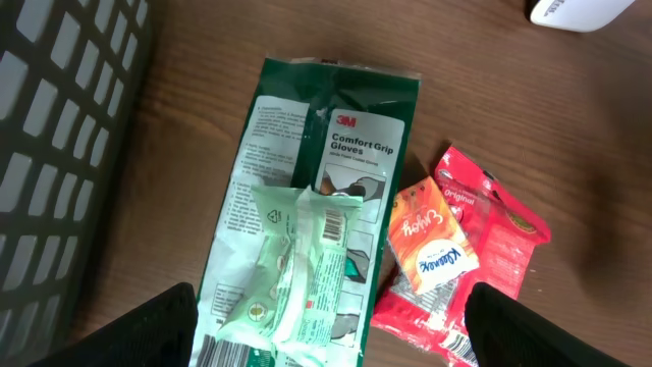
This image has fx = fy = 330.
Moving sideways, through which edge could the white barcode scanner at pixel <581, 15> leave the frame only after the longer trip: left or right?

Left

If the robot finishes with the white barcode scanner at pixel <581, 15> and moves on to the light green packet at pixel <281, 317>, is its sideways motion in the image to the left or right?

Left

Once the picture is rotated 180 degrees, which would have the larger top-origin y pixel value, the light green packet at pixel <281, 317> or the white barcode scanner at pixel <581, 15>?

The white barcode scanner

